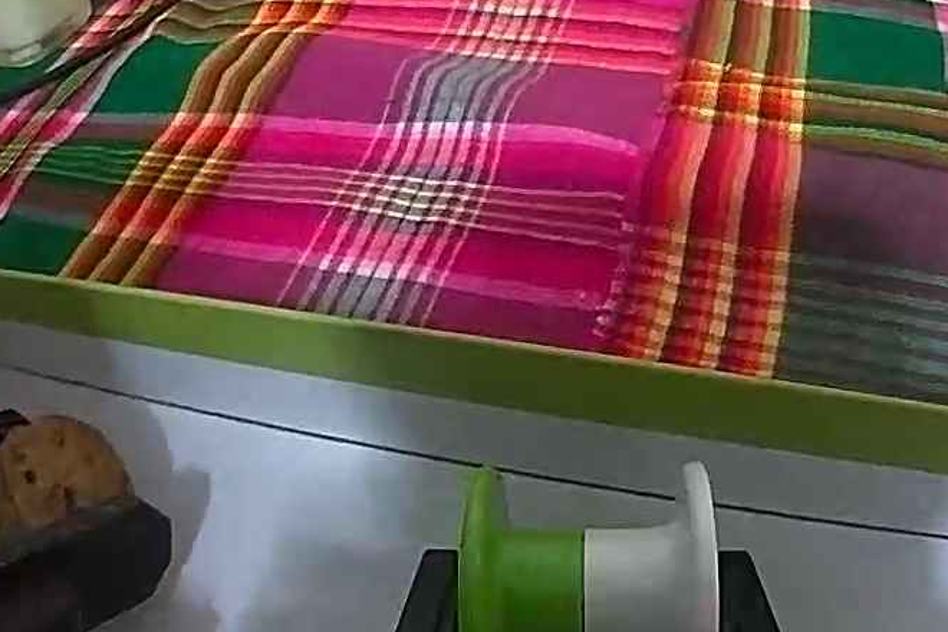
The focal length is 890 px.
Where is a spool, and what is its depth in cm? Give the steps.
Location: (635, 595)
Edges: (457, 589), (717, 585)
Span in pixels = sqrt((717 - 457)^2 + (589 - 585)^2) = 260 px
True span ≈ 3.0 cm
Distance = focal length * true span / span in pixels = 890 * 3.0 / 260 = 10.3 cm
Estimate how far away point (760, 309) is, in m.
0.160
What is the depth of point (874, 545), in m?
0.129
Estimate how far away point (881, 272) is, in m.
0.161
